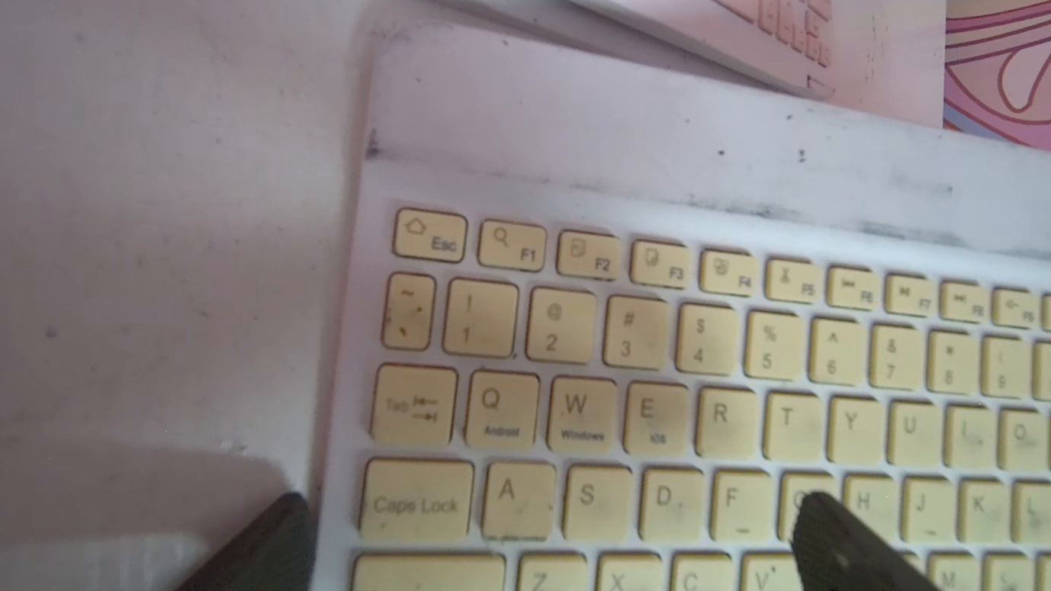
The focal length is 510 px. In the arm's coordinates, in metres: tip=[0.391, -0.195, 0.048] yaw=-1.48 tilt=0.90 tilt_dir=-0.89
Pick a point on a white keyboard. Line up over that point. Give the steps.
White keyboard: pixel (698, 302)
Spot straight below the gripper: (517, 506)
Offset right in the picture ≈ 0.040 m
Offset up in the picture ≈ 0.035 m
Picture right, in the arm's axes = (cos(yaw), sin(yaw)) = (cos(-1.48), sin(-1.48)) = (0.091, -0.996)
Picture up, in the arm's axes = (-sin(yaw), cos(yaw)) = (0.996, 0.091)
Move = offset right · picture right + offset up · picture up = 0.040 · (0.091, -0.996) + 0.035 · (0.996, 0.091) = (0.038, -0.037) m
Goal = tip + move = (0.391, -0.195) + (0.038, -0.037) = (0.429, -0.232) m
Length of the move = √(0.038² + (-0.037)²) = 0.053 m
Already lined up (within 0.02 m)? 0.053 ≥ 0.02, so no
